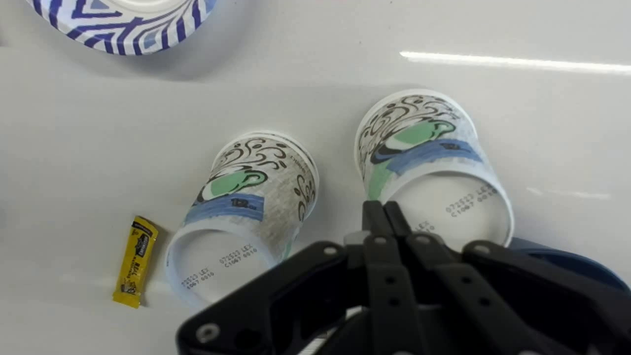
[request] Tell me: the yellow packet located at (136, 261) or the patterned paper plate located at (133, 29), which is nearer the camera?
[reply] The patterned paper plate.
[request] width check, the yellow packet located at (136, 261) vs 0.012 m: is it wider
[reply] Yes.
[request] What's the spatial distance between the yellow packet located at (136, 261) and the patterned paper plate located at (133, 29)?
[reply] 216 mm.
